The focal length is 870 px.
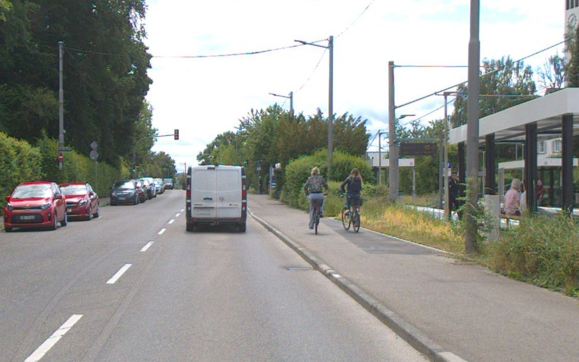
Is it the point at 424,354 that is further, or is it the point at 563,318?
the point at 563,318

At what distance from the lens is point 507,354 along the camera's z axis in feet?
24.9

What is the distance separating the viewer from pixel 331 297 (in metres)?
12.1

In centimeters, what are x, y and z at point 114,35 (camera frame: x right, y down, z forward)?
(-1362, -1082, 6715)

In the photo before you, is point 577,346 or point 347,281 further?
point 347,281

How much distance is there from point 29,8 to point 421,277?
49.4 m

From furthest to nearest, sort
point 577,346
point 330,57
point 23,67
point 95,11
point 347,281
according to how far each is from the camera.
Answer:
point 95,11, point 23,67, point 330,57, point 347,281, point 577,346

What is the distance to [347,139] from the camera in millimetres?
56326

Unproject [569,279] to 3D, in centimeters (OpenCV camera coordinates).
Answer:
(397, 134, 1263)

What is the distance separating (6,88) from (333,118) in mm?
26869

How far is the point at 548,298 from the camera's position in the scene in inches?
465

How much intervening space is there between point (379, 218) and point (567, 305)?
21.5 meters

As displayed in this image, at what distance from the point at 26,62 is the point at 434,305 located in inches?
2196

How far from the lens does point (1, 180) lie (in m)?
35.4

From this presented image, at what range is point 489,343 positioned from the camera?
8.20 meters

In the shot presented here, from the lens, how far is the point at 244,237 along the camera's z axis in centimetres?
2449

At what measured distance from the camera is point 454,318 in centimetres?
970

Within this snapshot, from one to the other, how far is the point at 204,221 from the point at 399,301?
14705 millimetres

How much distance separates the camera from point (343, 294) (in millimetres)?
12468

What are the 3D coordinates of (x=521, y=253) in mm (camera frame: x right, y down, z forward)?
(3776, 1131, 14457)

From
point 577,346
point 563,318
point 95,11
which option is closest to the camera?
point 577,346

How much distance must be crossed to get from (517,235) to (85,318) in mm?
7546

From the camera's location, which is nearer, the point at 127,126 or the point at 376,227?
the point at 376,227
